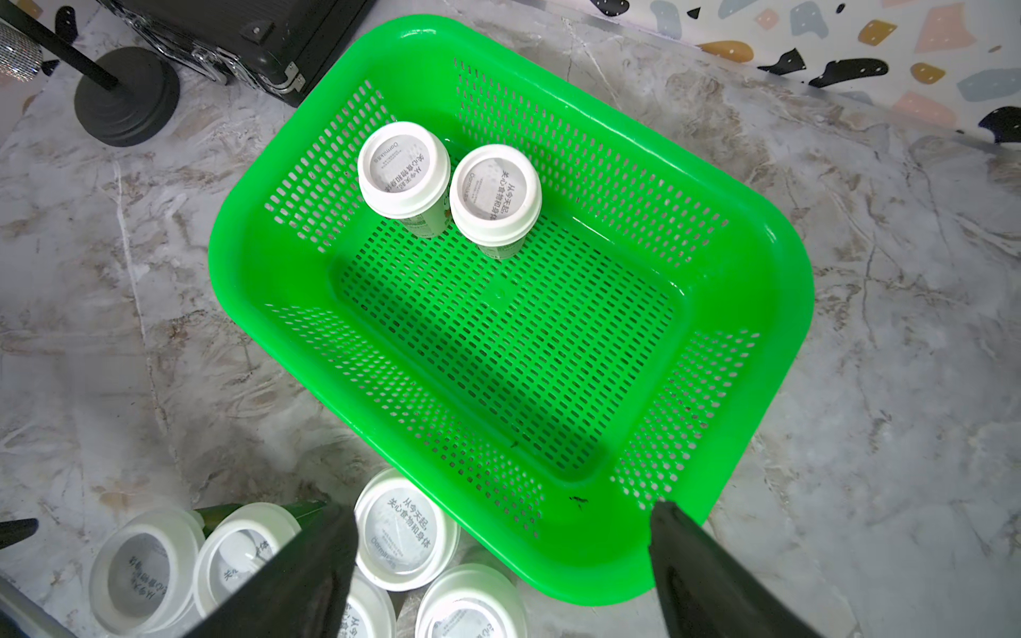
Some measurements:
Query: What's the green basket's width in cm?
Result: 37.3 centimetres
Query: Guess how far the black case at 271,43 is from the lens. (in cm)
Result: 33.8 centimetres
